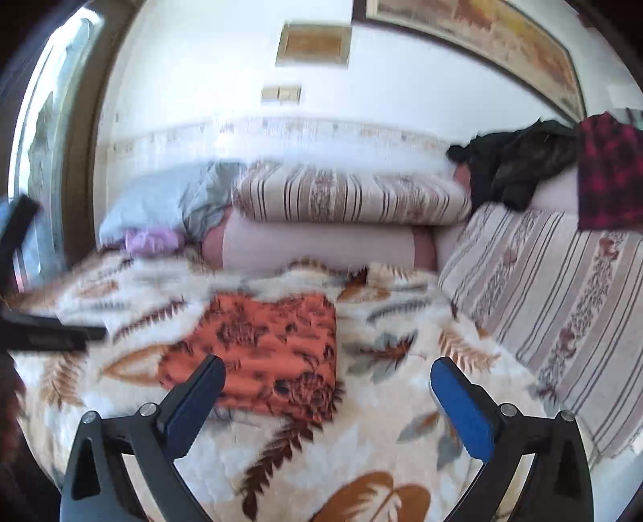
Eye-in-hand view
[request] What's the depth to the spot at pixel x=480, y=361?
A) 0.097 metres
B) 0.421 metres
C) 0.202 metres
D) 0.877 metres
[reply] B
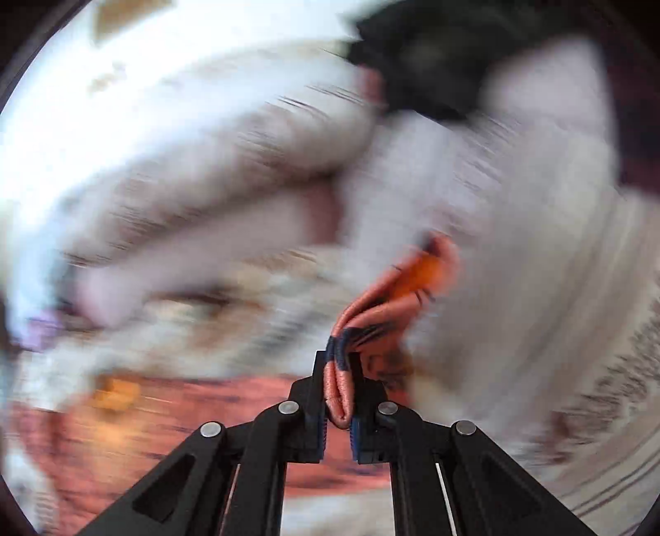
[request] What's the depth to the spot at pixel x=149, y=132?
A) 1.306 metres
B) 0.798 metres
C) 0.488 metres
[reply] C
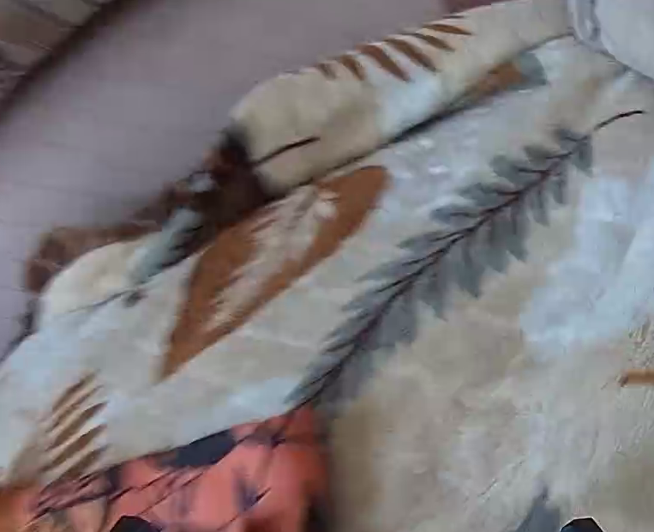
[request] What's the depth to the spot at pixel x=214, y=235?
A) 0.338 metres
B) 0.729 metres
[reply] A
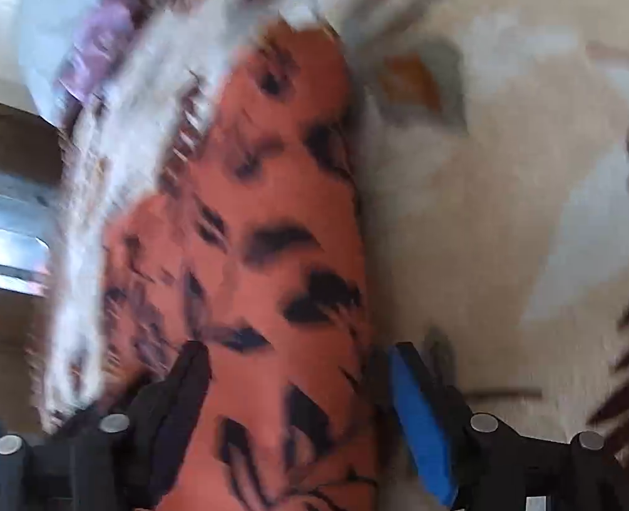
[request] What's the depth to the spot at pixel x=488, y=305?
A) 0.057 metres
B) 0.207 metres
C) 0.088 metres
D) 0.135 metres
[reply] D
